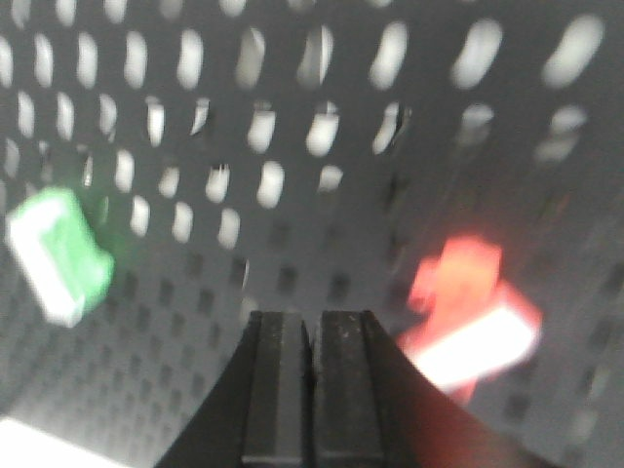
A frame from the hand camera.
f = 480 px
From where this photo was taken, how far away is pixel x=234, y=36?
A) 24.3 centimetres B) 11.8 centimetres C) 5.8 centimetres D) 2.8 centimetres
B) 11.8 centimetres
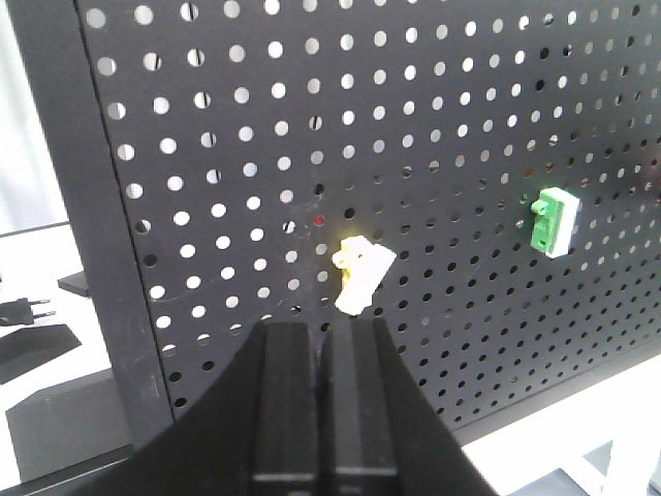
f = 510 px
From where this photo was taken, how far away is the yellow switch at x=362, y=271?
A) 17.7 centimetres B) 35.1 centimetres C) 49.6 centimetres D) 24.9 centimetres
D) 24.9 centimetres
